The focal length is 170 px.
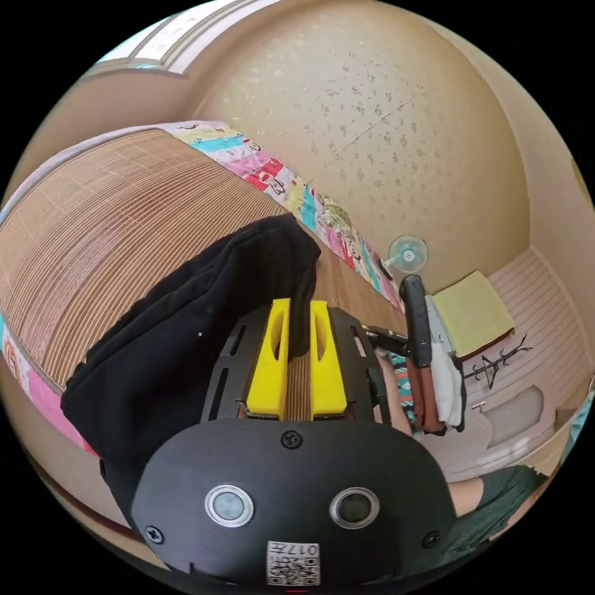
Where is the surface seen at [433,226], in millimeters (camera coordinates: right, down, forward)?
(1372, -791, 1383)

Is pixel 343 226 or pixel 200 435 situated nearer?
pixel 200 435

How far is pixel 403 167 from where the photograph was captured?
105.3cm

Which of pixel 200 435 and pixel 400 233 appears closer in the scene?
pixel 200 435

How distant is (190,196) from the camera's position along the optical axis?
359 millimetres

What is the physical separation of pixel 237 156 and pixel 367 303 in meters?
1.023

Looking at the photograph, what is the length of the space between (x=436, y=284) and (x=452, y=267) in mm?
323

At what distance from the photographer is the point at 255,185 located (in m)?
0.645

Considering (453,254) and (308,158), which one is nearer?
(308,158)

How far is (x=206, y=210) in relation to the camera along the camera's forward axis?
378mm

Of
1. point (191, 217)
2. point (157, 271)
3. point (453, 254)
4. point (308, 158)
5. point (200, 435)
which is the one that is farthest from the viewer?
point (453, 254)

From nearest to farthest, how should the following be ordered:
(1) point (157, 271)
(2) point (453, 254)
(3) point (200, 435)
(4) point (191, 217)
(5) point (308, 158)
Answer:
(3) point (200, 435)
(1) point (157, 271)
(4) point (191, 217)
(5) point (308, 158)
(2) point (453, 254)

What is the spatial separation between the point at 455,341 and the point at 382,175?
1975mm

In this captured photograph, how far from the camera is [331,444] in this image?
44 mm

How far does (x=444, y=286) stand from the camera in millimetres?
1909

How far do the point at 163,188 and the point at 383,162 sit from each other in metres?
1.557

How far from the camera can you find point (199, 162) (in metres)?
0.450

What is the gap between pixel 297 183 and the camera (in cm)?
111.0

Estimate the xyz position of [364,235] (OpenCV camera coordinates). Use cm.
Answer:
(63.0, -66.6, 158.3)

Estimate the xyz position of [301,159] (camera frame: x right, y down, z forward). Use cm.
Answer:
(1.1, -115.8, 113.0)

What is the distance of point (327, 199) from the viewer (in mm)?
1315

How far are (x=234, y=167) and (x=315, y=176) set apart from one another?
2.868 ft

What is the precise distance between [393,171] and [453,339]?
194.5 centimetres
